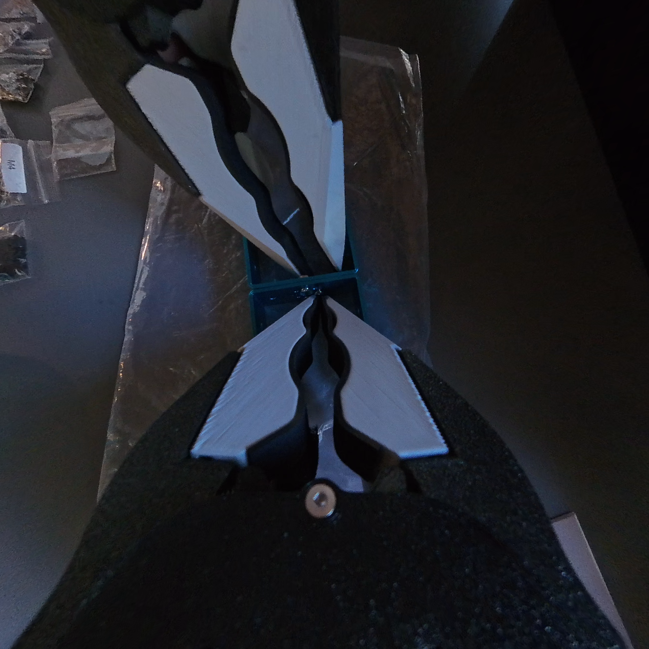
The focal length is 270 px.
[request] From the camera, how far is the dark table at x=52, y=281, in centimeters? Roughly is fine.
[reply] Estimated at 16 cm.
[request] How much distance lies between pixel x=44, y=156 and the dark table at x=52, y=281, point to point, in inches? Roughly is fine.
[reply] Just about 3 in.
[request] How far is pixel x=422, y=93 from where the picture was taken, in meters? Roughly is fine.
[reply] I'd say 0.19 m.
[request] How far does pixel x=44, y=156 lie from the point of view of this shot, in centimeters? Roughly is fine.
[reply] Looks like 18 cm.
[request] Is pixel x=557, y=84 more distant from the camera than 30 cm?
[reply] no
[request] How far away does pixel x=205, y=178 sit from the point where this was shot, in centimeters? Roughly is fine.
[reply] Looks like 11 cm.
